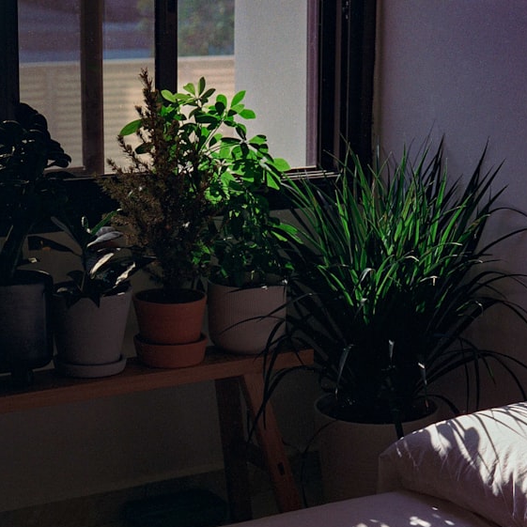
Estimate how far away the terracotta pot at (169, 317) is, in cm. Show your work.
Opposite edges: (134, 313), (205, 313)
Real size ≈ 18.0 cm
Apparent size = 205 - 134 = 71 px
Focal length ≈ 1060 px
Depth = focal length * real size / apparent size = 1060 * 18.0 / 71 = 268.7 cm
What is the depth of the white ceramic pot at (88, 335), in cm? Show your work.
Opposite edges: (88, 298), (88, 378)
Real size ≈ 19.6 cm
Apparent size = 378 - 298 = 80 px
Depth = focal length * real size / apparent size = 1060 * 19.6 / 80 = 259.7 cm
